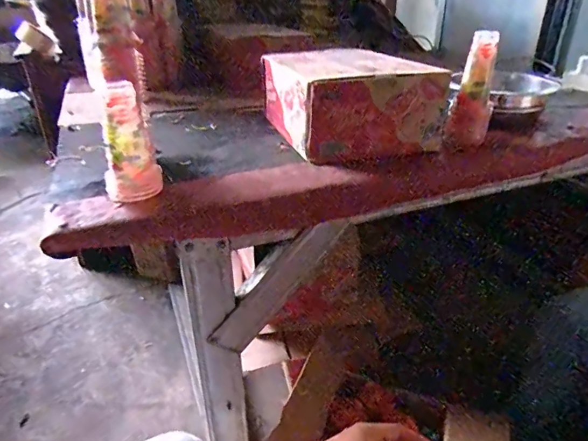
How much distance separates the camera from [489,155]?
0.76 meters

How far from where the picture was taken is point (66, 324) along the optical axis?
131.3 cm

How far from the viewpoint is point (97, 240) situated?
0.53m

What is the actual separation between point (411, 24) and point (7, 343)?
2277 mm

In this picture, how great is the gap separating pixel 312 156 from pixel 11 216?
1.68m

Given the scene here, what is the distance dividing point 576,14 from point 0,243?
2141mm

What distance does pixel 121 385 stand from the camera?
3.739ft

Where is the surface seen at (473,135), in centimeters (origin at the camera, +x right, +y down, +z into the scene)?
(31.4, -14.9, 74.8)

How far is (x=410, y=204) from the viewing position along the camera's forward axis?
0.74m

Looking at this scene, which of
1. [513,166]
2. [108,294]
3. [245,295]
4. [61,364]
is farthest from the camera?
[108,294]

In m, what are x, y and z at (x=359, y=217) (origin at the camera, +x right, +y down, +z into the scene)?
(0.110, -0.005, 0.712)

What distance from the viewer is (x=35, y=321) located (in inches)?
51.87

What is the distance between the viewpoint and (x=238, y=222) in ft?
2.04

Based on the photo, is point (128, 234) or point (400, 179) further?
point (400, 179)

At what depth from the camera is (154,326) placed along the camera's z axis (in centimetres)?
128.8

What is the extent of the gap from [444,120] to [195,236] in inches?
18.19

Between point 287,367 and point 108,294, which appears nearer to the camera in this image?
point 287,367

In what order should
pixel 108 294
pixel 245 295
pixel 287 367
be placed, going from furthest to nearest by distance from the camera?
pixel 108 294 → pixel 287 367 → pixel 245 295

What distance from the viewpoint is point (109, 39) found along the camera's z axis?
58.3 centimetres

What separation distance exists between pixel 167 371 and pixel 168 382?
0.104 feet

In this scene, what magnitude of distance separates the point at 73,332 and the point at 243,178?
992 millimetres

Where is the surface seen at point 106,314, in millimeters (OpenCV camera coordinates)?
(-603, 305, 1376)

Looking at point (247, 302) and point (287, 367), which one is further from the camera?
point (287, 367)
